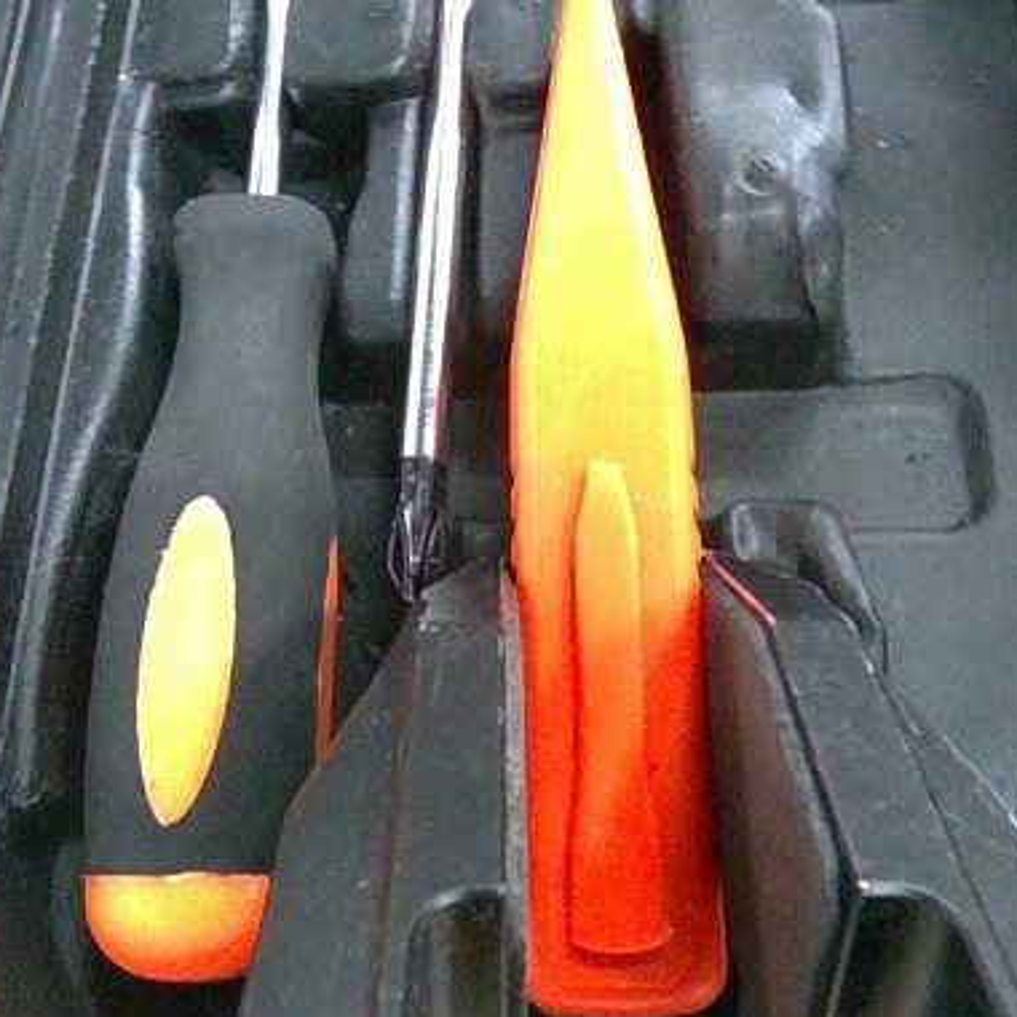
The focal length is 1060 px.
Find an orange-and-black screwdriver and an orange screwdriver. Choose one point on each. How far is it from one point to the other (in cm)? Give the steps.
Orange-and-black screwdriver: at (199, 670), depth ≈ 9.5 cm
Orange screwdriver: at (606, 469), depth ≈ 8.7 cm
Difference in the image plane ≈ 4.0 cm
Depth difference = 9.5 - 8.7 = 0.8 cm
Straight-line distance = sqrt(difference in the image plane^2 + depth difference^2) = sqrt(4.0^2 + 0.8^2) = 4.1 cm
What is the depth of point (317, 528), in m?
0.101
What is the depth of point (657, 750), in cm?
8.3
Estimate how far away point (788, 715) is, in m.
0.069
